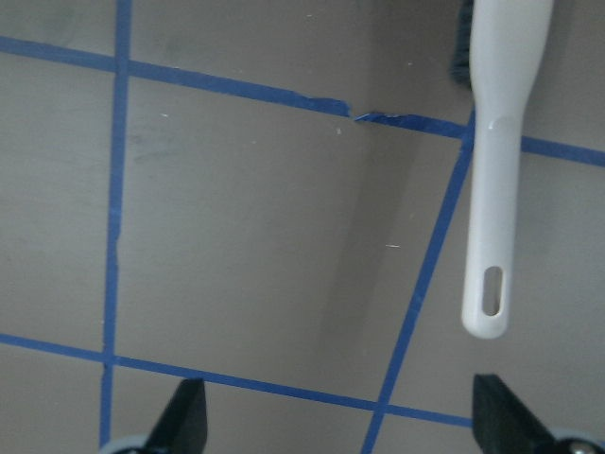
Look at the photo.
From the camera, how far is point (493, 335)?
In this image, the depth of point (493, 335) is roughly 9.6 inches.
Camera distance of point (544, 224)?
Looking through the camera, point (544, 224) is about 12.3 inches away.
Could you estimate how far point (452, 394) is from the camera?
The scene depth at point (452, 394) is 14.5 inches.
